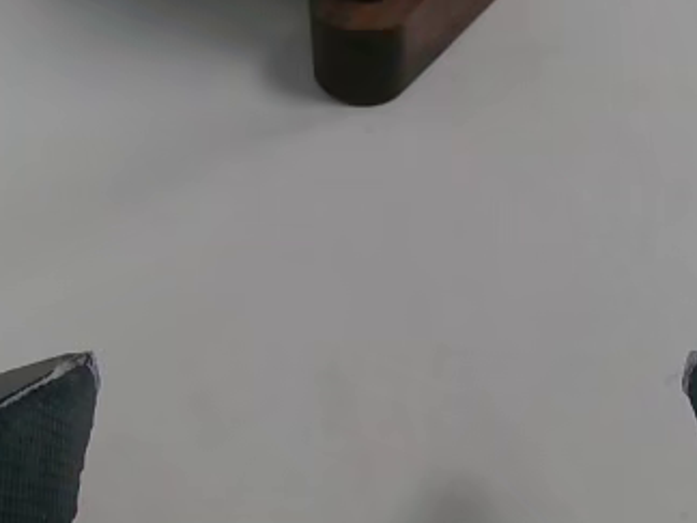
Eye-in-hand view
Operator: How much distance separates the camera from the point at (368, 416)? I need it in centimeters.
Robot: Approx. 14.0cm.
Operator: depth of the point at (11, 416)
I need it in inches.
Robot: Approx. 3.0in.
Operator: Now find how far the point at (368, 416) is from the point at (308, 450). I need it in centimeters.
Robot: Approx. 1.2cm.
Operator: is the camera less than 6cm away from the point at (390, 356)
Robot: No.
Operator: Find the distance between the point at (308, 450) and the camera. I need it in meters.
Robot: Approx. 0.136m.
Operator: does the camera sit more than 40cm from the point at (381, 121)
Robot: No.
